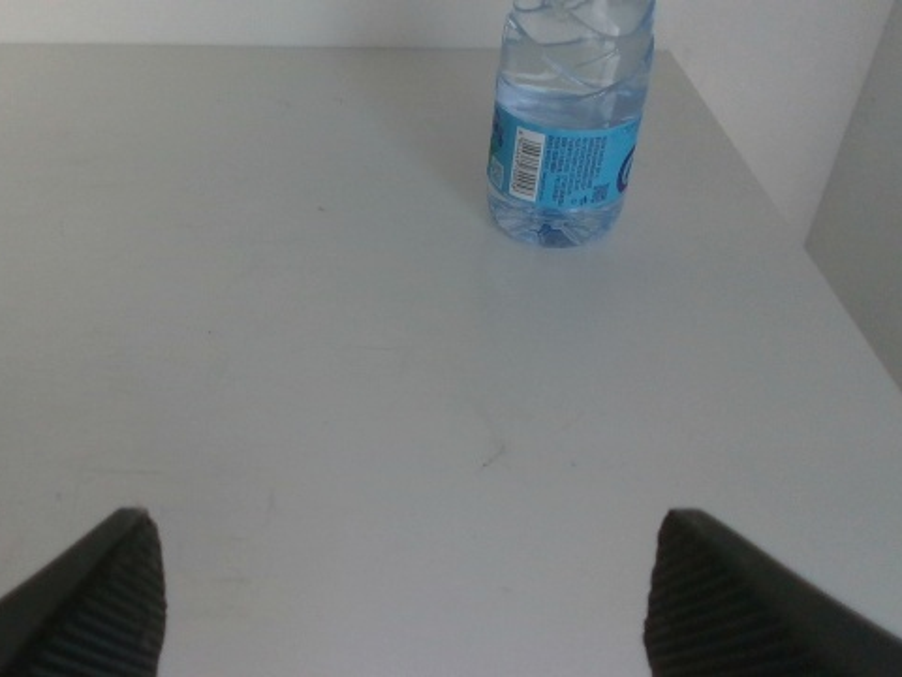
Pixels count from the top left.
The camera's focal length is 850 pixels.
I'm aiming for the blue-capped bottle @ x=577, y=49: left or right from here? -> right
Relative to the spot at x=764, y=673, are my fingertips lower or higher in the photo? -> higher
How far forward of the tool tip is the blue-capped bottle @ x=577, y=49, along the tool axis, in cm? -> approx. 26.0cm
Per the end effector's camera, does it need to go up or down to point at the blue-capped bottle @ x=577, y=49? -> up
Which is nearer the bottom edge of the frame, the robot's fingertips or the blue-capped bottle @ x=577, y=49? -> the robot's fingertips
